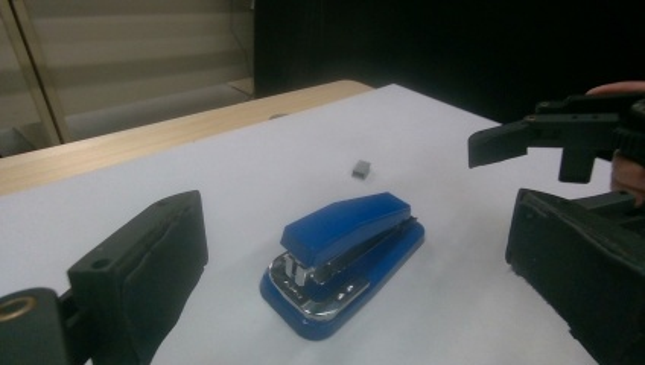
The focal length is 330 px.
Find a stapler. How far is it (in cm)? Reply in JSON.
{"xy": [350, 244], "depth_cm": 19.2}
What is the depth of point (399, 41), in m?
0.785
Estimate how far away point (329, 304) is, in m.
0.188
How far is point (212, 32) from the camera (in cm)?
156.5
